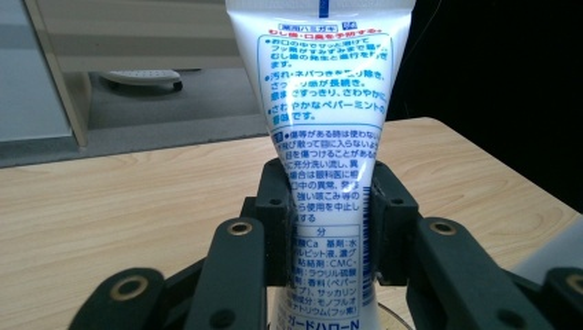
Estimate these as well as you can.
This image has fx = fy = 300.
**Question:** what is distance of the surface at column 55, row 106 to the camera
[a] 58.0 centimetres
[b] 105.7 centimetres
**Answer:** b

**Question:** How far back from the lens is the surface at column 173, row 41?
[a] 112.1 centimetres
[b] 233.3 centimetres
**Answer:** a

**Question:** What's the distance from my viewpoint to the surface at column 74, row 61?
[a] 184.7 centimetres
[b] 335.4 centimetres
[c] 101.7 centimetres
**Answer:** c

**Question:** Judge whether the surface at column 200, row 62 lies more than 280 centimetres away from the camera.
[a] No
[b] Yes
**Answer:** a

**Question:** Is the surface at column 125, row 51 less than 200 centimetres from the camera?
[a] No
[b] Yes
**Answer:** b

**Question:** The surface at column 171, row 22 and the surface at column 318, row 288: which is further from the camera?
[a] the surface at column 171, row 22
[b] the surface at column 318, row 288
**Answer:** a

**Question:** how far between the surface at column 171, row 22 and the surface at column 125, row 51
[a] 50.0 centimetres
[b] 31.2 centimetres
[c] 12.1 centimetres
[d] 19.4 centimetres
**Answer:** d

